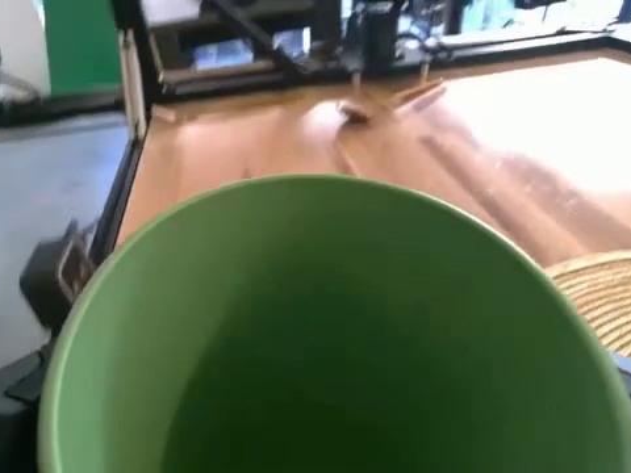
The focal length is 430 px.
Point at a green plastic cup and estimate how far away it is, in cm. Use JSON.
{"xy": [318, 330], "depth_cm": 11.3}
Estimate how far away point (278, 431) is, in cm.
12.6
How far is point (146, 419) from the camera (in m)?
0.090
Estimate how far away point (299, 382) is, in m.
0.120
